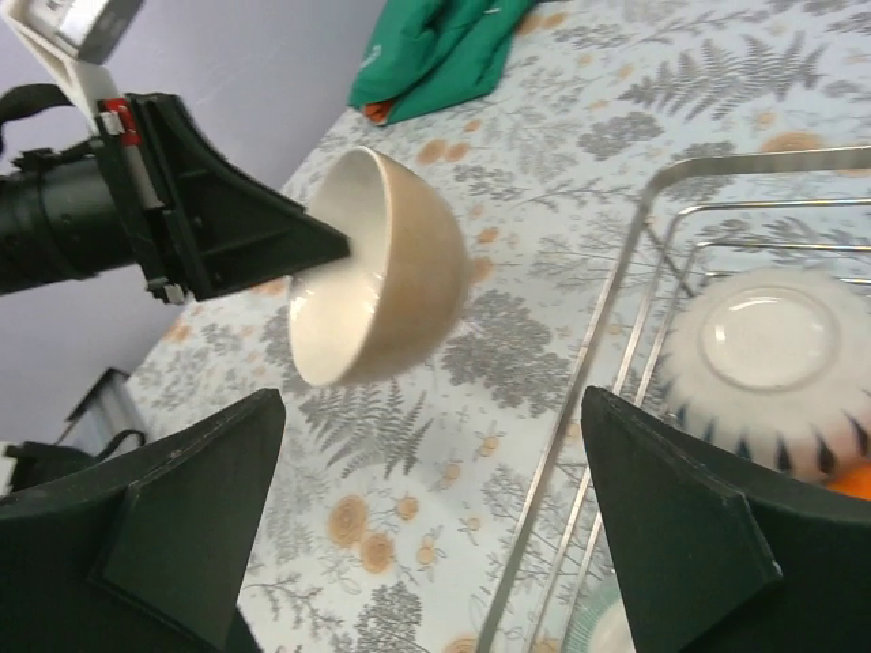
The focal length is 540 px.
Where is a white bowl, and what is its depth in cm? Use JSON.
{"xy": [373, 312], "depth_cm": 20.6}
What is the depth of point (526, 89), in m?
0.58
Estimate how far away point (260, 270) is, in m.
0.28
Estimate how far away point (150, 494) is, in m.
0.08
